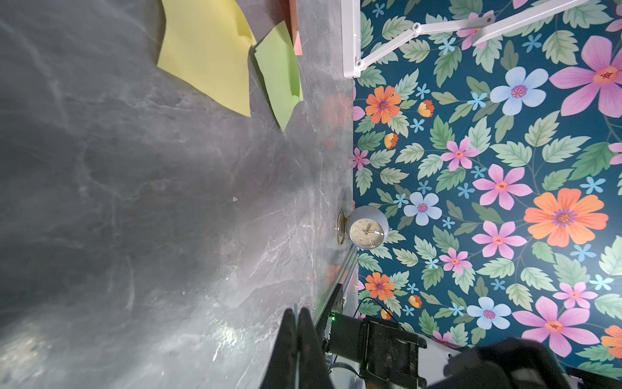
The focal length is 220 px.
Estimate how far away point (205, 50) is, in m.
0.142
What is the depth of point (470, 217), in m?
0.544
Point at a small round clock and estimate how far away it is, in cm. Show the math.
Location: (366, 223)
Edges: (349, 237), (385, 217)
Size in pixels = √((385 − 349)² + (237 − 217)²) = 41 px
Physical size ≈ 8.7 cm
Distance = focal length × physical size / size in pixels = 220 × 8.7 / 41 = 46.7 cm
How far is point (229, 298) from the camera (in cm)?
17.9
